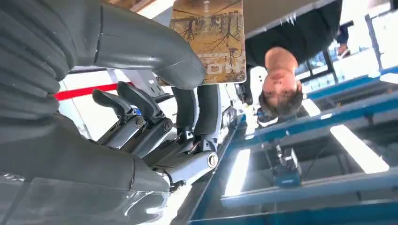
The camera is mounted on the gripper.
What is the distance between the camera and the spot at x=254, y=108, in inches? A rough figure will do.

Looks like 96 inches.

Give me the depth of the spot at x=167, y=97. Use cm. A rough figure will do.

Depth: 179 centimeters.

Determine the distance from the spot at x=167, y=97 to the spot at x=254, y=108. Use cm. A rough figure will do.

Close to 115 centimeters.

